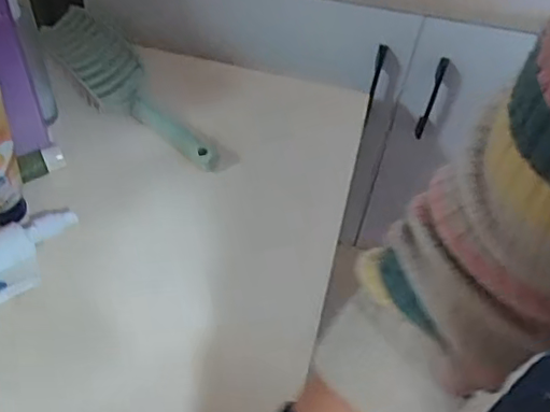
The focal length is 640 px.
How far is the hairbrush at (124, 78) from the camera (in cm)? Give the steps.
Edges: (64, 14), (210, 171)
True size parallel to the image plane ≈ 22.0 cm
Size in the image = √((210 - 64)² + (171 - 14)²) = 214 px
Depth = focal length × true size / size in the image = 640 × 22.0 / 214 = 65.8 cm
